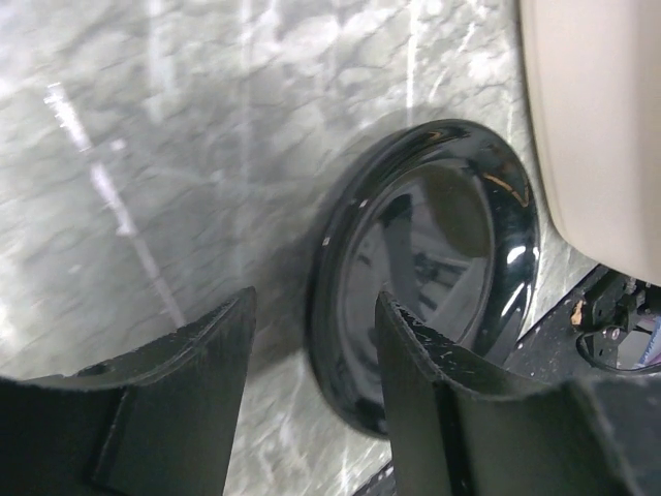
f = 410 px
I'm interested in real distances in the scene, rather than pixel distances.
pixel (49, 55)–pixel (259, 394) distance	0.133 m
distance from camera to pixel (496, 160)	0.188 m
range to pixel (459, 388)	0.062 m
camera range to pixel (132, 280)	0.129 m
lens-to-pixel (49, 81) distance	0.108 m
